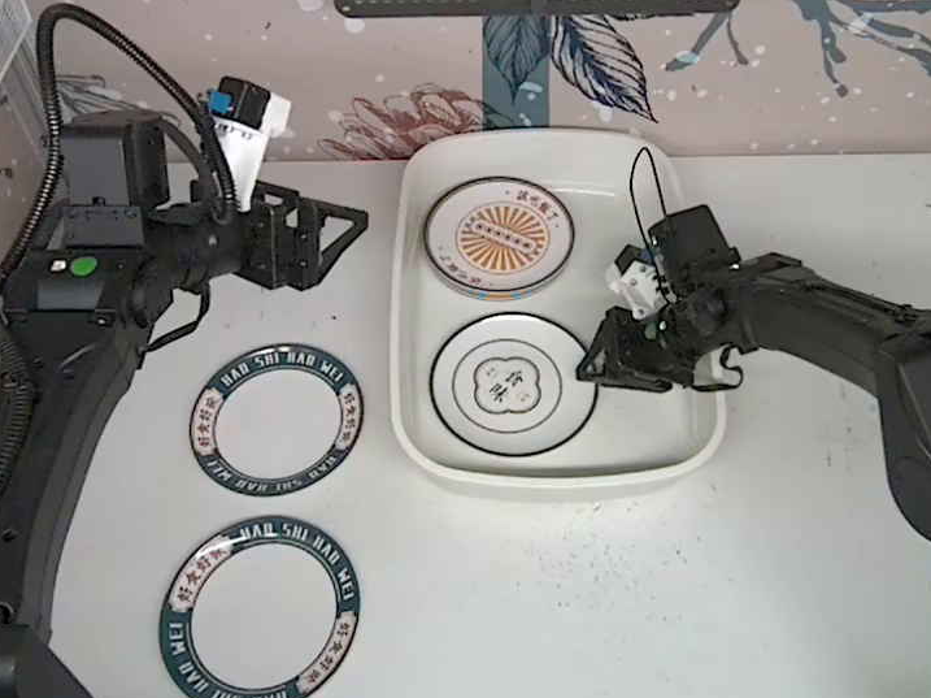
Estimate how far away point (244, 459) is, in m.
0.959
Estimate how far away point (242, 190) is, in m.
0.701
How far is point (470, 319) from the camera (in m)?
1.059
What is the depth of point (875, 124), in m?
1.228
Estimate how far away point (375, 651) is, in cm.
85.0
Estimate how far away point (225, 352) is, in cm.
107.1
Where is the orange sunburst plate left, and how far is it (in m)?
(487, 235), 1.133 m
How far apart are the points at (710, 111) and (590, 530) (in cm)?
58.0
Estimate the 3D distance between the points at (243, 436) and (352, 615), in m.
0.231
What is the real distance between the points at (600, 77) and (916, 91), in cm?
40.3
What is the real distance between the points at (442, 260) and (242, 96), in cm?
45.8
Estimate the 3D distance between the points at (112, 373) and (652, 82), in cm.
83.2
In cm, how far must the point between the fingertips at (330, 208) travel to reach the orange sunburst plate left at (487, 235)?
37.4
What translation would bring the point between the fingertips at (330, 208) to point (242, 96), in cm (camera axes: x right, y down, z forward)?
-4.6, -7.5, -11.0
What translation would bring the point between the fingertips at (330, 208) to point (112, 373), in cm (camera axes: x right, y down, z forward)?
-8.7, 10.5, -24.4
